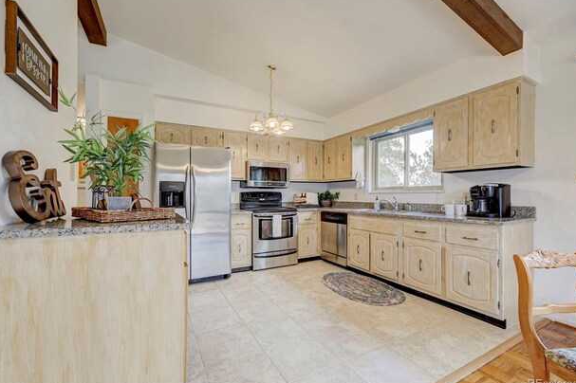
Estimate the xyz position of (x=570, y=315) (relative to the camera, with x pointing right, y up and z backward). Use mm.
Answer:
(2512, -1100, -2348)

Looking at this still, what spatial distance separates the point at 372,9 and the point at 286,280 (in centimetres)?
321

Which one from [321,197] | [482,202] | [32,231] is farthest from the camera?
[321,197]

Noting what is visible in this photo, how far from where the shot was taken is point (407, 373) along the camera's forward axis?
1.70 meters

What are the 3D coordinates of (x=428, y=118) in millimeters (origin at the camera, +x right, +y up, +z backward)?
(1793, 941, -3339)

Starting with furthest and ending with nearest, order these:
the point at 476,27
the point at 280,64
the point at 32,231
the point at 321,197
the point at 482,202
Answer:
the point at 321,197 > the point at 280,64 > the point at 482,202 > the point at 476,27 > the point at 32,231

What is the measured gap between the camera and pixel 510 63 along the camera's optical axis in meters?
2.50

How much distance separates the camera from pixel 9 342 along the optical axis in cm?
91

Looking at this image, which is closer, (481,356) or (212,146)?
(481,356)

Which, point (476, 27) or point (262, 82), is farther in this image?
point (262, 82)

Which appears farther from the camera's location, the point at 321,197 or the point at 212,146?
the point at 321,197

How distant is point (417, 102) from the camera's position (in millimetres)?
3338

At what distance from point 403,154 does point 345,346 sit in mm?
2966

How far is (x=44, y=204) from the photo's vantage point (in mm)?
1274

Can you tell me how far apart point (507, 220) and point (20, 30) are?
3.53 metres

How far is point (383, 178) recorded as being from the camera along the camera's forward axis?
4319mm

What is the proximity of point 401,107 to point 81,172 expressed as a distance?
4.59 metres

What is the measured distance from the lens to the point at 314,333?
2175mm

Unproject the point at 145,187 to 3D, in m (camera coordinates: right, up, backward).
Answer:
(-1.90, 0.06, -3.45)

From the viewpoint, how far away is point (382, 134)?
4270 mm

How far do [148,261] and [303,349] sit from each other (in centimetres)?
140

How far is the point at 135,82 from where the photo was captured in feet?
11.9

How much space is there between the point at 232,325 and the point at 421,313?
1.81 m
